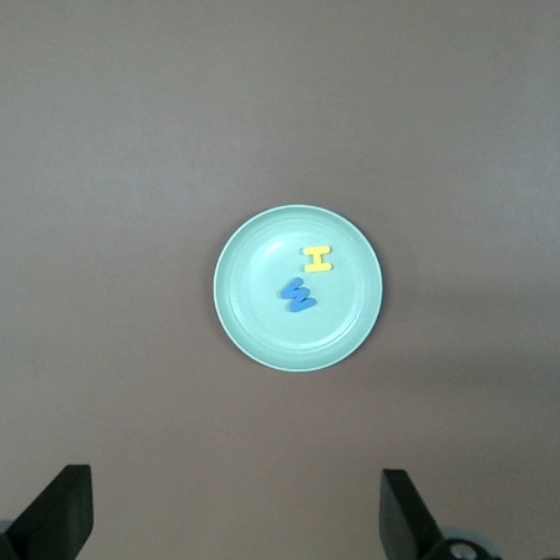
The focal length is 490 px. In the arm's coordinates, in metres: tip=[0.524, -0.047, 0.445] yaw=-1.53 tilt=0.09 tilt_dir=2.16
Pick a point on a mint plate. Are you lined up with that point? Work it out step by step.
Mint plate: pixel (238, 302)
Where the gripper would land: (289, 309)
Gap right in the image: about -0.063 m
Gap up in the image: about 0.010 m
Image right, in the arm's axes = (cos(yaw), sin(yaw)) = (cos(-1.53), sin(-1.53)) = (0.041, -0.999)
Image up, in the arm's axes = (-sin(yaw), cos(yaw)) = (0.999, 0.041)
Move = gap right * image right + gap up * image up = -0.063 * (0.041, -0.999) + 0.010 * (0.999, 0.041) = (0.007, 0.063) m
Target = tip + move = (0.524, -0.047) + (0.007, 0.063) = (0.531, 0.016) m
Distance to move = sqrt(0.007^2 + 0.063^2) = 0.063 m
Lined up (within 0.02 m)? 0.063 >= 0.02, so no
